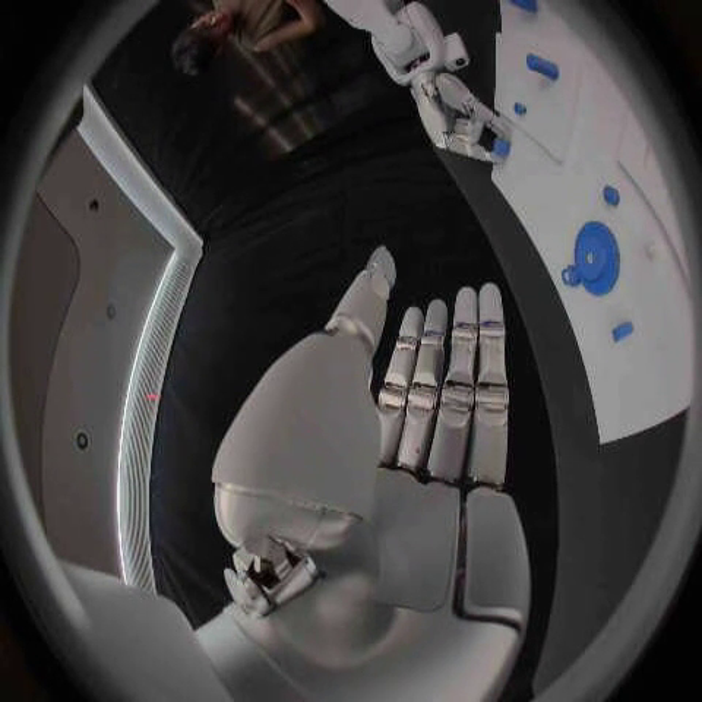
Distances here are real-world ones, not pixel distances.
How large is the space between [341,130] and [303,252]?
0.855 meters

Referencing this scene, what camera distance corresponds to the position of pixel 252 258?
1.020m

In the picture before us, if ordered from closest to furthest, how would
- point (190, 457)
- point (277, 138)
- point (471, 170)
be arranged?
point (471, 170) < point (190, 457) < point (277, 138)

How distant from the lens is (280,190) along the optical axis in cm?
117.4

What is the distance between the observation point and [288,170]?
1.195 meters

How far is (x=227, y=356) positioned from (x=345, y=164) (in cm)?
115.3

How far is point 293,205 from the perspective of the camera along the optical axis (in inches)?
42.09

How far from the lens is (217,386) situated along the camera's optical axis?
817mm

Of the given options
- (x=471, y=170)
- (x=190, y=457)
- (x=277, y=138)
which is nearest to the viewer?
(x=471, y=170)

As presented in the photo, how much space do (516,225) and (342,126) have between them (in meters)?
1.391

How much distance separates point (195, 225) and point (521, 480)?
2147 mm

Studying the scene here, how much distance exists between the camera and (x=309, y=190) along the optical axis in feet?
3.523

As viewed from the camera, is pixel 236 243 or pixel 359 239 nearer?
pixel 359 239

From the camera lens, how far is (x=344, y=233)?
87.8 centimetres

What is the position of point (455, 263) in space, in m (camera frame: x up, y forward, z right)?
(0.269, 0.685, 0.390)

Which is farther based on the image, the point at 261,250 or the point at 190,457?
the point at 261,250

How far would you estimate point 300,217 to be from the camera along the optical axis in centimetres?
100.7

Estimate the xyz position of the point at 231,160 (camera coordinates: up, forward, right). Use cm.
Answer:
(98.3, 90.9, -78.6)

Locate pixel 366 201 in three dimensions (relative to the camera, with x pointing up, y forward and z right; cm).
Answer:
(61.6, 91.5, 6.2)

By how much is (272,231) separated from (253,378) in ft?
2.324

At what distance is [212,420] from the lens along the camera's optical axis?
2.530 ft

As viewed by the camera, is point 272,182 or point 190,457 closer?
point 190,457

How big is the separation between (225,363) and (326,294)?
1.825 ft
